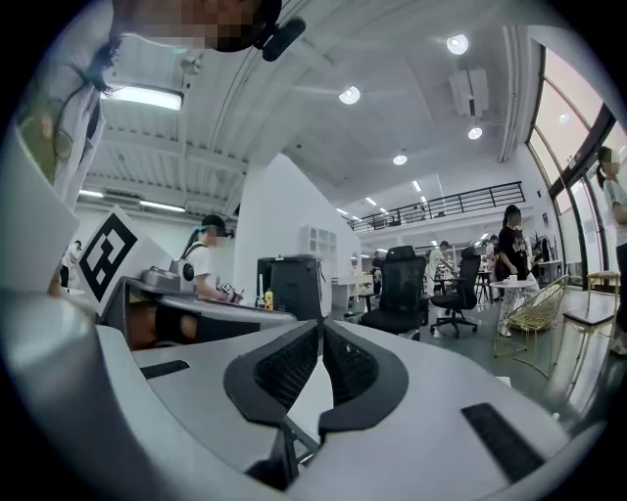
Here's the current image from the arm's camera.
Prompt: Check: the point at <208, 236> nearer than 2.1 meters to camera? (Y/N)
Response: Y

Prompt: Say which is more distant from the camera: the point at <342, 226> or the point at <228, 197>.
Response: The point at <342, 226> is deeper.

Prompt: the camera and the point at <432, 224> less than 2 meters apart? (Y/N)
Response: N

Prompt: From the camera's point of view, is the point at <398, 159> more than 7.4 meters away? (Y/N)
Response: N

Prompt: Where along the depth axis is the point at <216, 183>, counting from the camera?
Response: Maybe 2.50 meters.

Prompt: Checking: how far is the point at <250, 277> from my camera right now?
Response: It's 1.56 meters away.

